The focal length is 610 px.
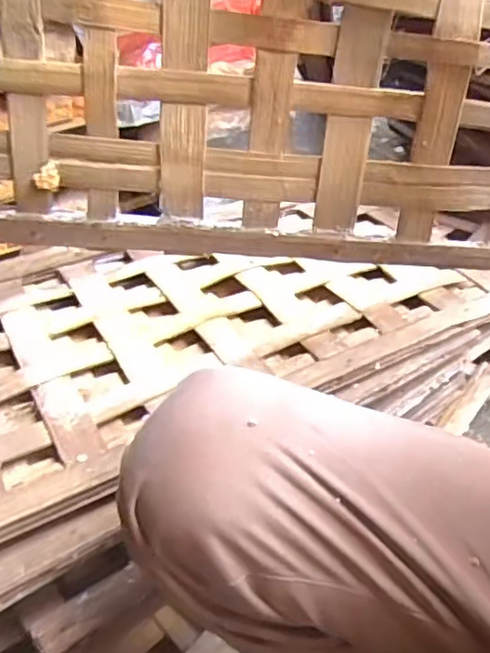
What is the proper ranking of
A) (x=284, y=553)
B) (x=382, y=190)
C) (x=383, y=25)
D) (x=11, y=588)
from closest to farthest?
(x=284, y=553), (x=11, y=588), (x=383, y=25), (x=382, y=190)

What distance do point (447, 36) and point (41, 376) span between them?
43.3cm

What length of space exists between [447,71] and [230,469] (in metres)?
0.381

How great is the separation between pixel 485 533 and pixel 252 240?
32.3 cm

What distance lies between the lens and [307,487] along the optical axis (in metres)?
0.299

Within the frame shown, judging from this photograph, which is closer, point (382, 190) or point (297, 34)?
point (297, 34)

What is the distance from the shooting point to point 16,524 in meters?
0.409

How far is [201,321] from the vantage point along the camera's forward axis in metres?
0.573

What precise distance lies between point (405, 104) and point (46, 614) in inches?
18.14

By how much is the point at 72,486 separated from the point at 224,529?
167mm

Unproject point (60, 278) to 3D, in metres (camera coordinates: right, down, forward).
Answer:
(-0.183, -0.051, 0.652)

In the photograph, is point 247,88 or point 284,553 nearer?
point 284,553

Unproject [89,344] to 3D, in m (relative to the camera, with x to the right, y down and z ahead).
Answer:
(-0.132, 0.014, 0.559)

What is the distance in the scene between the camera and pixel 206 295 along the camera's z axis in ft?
2.003

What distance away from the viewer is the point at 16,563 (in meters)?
0.406

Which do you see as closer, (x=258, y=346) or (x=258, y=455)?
(x=258, y=455)

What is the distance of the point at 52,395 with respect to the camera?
50.1cm

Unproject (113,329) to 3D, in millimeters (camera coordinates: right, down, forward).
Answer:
(-113, 2, 564)

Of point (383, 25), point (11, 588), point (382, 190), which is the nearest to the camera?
point (11, 588)

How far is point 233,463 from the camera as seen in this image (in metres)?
0.296

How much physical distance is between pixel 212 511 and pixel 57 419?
23.0 cm

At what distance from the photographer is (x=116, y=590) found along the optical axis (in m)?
0.420

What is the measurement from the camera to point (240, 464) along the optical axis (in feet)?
0.971
